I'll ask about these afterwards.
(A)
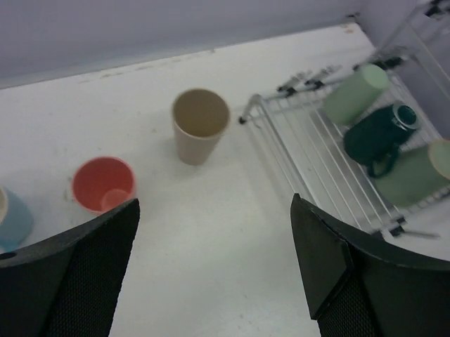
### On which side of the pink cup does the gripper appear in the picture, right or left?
Right.

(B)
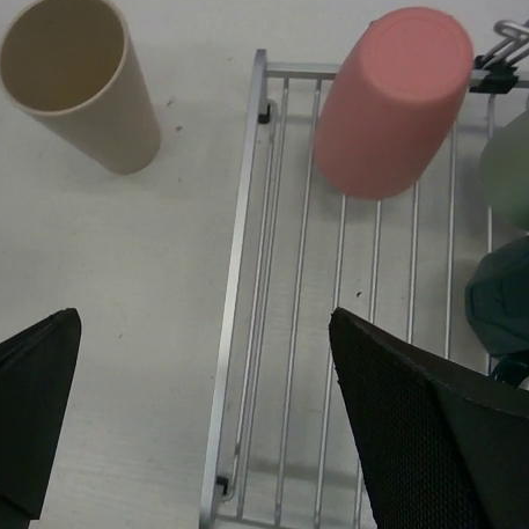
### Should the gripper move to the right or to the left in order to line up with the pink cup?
Right.

